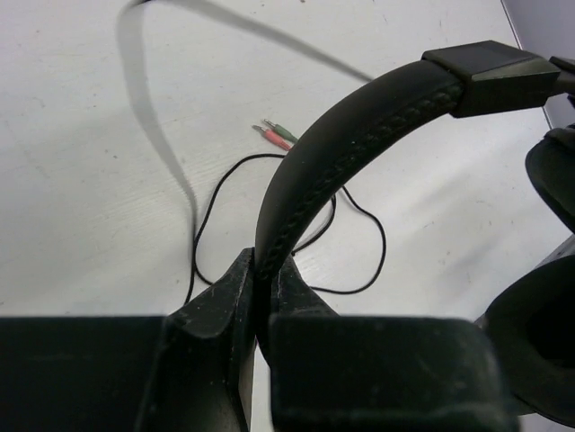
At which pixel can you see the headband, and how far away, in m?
(358, 126), 0.090 m

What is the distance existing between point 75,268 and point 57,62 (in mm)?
190

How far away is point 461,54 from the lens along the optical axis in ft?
0.317

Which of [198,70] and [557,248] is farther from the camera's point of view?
[557,248]

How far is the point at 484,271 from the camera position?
51.1 cm

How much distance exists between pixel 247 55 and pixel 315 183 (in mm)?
356

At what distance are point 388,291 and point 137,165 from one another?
325 millimetres

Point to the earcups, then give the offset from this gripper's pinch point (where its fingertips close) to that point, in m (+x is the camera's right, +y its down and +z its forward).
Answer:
(539, 341), offset (0.127, 0.041, 0.015)

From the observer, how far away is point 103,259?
1.050ft

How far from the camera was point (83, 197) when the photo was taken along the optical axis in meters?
0.319

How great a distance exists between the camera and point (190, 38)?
37.5 centimetres

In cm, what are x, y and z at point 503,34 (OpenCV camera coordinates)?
(38.0, -31.5, 59.5)

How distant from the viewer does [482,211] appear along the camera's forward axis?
0.523 m

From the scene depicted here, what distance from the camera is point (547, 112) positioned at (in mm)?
626

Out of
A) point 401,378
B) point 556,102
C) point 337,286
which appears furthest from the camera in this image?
point 556,102

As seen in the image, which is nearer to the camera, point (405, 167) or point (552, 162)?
point (552, 162)

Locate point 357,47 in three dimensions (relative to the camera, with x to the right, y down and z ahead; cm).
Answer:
(10.1, -22.8, 46.4)

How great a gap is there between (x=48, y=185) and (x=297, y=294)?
0.304 meters

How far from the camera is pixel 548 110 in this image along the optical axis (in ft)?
2.058
